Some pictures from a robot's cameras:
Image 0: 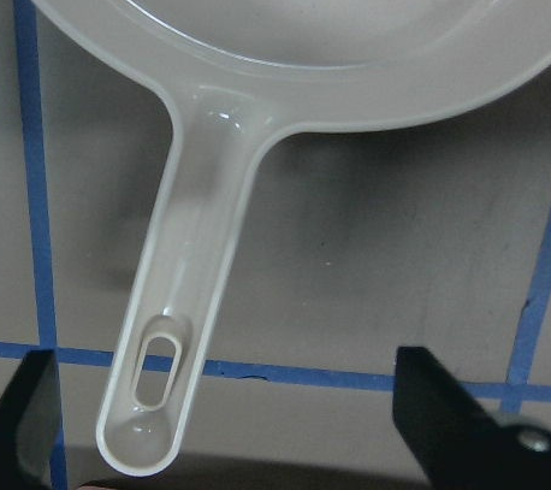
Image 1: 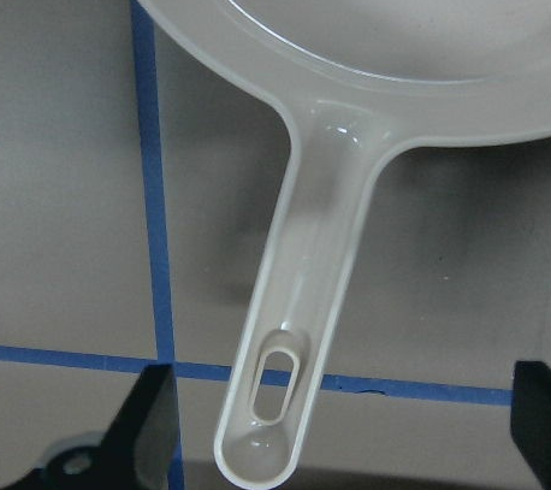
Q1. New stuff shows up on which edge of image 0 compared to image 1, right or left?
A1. Right.

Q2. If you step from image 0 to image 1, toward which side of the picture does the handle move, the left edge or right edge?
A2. Right edge.

